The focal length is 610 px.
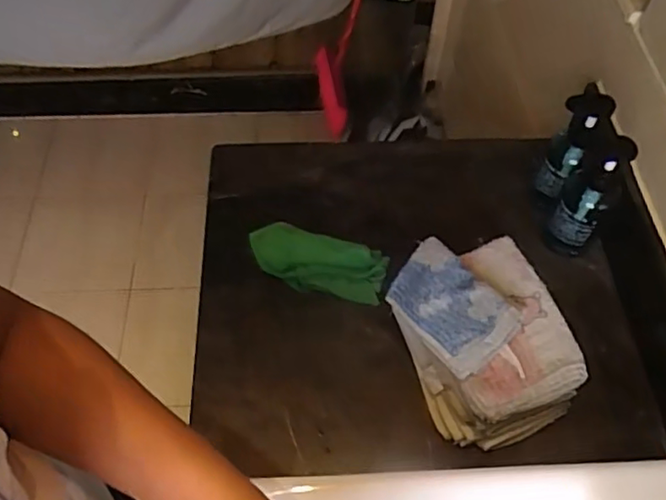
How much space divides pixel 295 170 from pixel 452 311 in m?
0.332

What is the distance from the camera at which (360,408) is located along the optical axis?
0.662 metres

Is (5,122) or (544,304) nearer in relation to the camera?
(544,304)

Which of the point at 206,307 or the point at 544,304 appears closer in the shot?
the point at 544,304

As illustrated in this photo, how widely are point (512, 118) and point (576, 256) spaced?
974 mm

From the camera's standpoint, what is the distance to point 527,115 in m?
1.646

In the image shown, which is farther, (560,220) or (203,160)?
(203,160)

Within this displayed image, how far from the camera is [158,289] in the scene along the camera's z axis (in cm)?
151.6

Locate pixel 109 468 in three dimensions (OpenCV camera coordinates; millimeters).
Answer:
(-143, 140, 391)

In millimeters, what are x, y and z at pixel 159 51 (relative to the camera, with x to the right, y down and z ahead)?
(-442, -507, 1558)

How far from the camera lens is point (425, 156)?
84.6 centimetres

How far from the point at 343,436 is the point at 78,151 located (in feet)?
4.927

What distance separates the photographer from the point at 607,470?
1.633 feet

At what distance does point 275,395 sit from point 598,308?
38.9 cm

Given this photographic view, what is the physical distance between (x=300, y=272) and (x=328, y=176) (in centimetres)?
17.4

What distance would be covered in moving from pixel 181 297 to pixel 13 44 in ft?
2.545

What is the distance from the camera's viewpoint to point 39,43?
1547 millimetres

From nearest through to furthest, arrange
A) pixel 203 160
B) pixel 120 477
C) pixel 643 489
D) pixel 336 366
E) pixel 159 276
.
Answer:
1. pixel 120 477
2. pixel 643 489
3. pixel 336 366
4. pixel 159 276
5. pixel 203 160

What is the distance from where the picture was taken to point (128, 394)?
393 mm

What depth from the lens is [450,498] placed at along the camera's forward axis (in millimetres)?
496

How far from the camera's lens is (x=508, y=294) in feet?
2.035

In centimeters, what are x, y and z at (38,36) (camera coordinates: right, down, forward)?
(-74.0, -53.6, 153.3)

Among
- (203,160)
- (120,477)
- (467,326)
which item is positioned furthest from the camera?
(203,160)
